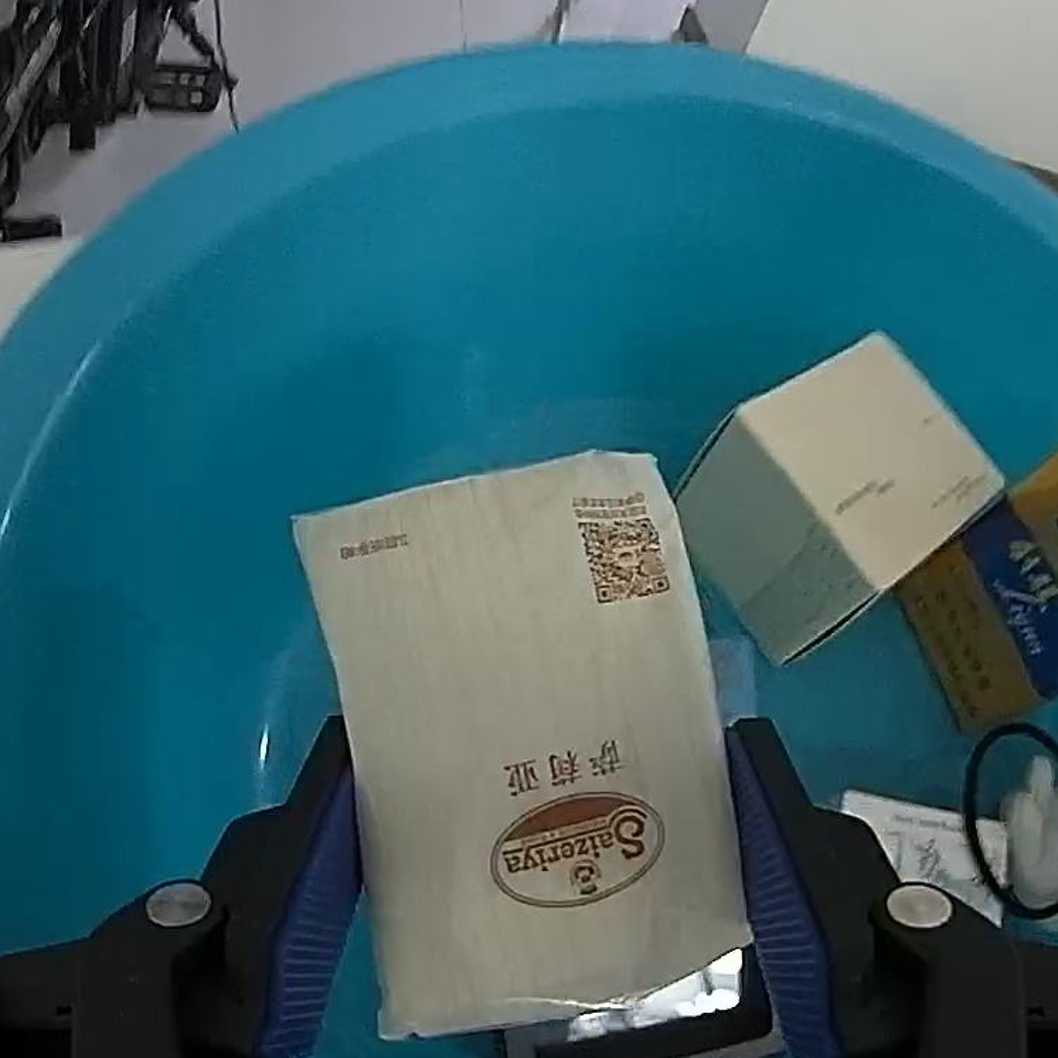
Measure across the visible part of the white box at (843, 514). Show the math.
True span ≈ 5.4 cm
Edge pixels: (749, 400), (898, 580)
Span in the image = sqrt((898 - 749)^2 + (580 - 400)^2) = 234 px
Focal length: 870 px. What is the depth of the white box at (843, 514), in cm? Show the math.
Distance from the camera = focal length * true span / span in the image = 870 * 5.4 / 234 = 20.1 cm
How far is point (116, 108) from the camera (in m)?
0.958
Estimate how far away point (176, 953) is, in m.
0.065
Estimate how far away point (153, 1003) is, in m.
0.059
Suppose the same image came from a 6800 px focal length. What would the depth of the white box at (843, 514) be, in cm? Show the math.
Distance from the camera = focal length * true span / span in the image = 6800 * 5.4 / 234 = 156.9 cm
